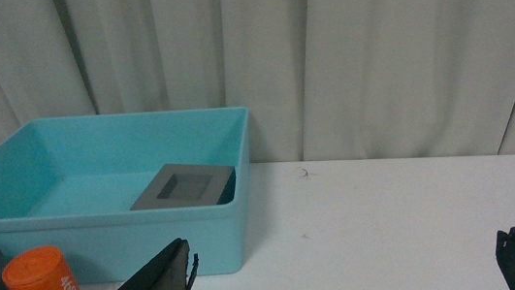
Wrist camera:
pre-approach end effector alignment for the cylinder at <38, 276> - 233 mm left / 187 mm down.
fingertip distance (the matte gray square-recessed cube at <179, 184>) - 386 mm.
the cylinder at <38, 276> ahead of fingertips along the approach axis - 156 mm.
